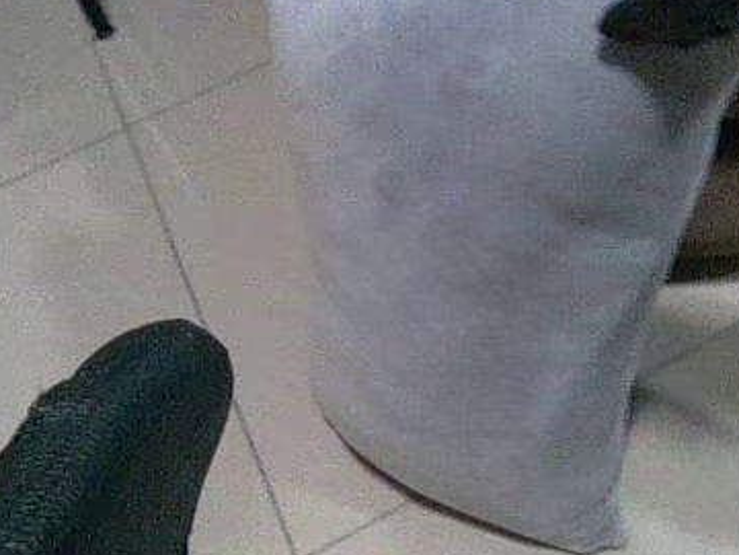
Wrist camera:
**Compute the depth of point (152, 161) in camera coordinates. In centimeters, please. No need to be exact. Digits only.**
88

**How far is point (538, 317) from where the picture was taken? In centimeters, please. No need to be exact. Digits only.**
43

**Is the gap between the camera and point (66, 212) smaller than 42 centimetres?**
No.

